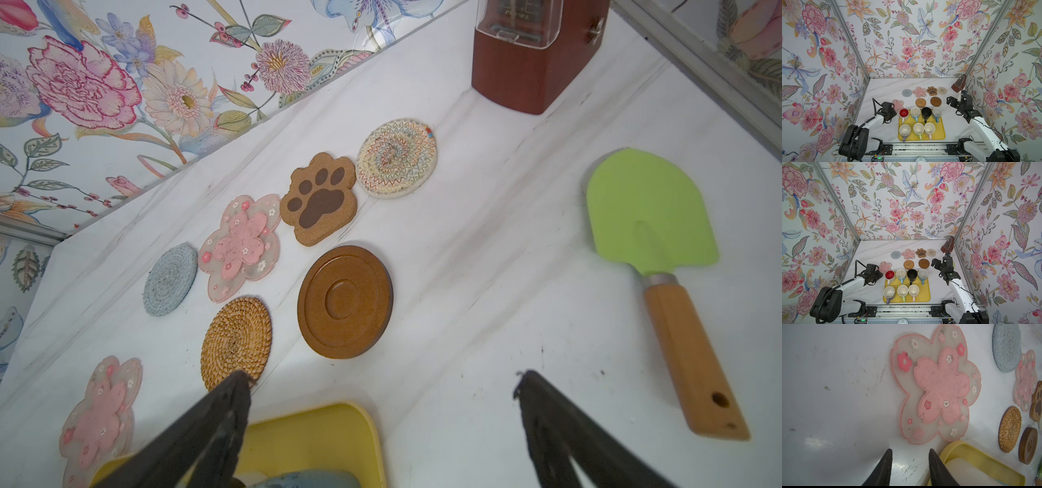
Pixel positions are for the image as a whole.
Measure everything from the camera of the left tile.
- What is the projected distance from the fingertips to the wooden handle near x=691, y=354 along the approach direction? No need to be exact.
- That'd be 2 in.
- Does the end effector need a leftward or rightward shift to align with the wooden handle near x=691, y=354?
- Confirmed: right.
